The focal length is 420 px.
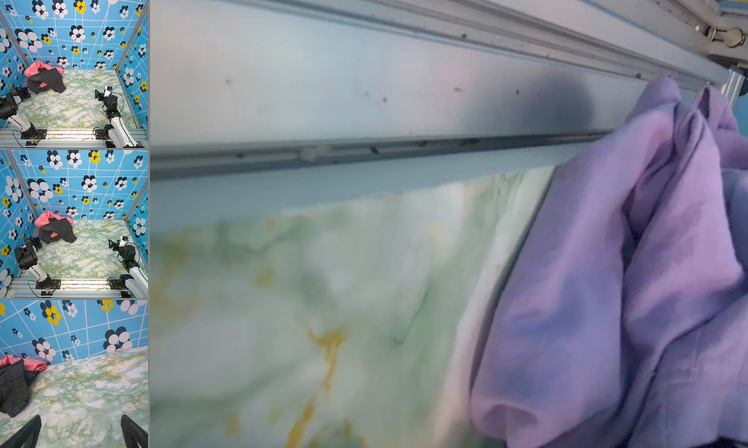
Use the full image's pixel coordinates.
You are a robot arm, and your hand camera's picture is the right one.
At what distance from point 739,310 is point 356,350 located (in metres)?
0.119

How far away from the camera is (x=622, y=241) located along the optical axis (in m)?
0.134

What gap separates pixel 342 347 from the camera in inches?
3.16

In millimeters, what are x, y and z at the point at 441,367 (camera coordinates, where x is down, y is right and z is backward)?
(35, -1, -108)

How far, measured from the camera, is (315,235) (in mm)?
69

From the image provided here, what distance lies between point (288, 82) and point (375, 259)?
1.22 inches

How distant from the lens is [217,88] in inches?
2.75

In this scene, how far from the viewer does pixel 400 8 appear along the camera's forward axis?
9.9cm

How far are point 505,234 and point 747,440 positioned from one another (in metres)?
0.110

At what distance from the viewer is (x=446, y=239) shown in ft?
0.303

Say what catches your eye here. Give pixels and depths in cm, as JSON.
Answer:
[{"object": "cloth", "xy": [631, 301], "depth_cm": 12.8}]

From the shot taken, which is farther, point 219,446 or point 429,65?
point 429,65

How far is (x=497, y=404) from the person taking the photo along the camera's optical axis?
12.7 cm

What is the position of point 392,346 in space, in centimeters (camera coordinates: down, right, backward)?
(2.4, -1.1, -9.0)

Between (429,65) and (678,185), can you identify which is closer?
(429,65)

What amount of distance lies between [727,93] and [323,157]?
1.217 ft

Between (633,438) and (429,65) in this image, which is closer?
(429,65)

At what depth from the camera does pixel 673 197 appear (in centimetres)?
12.7
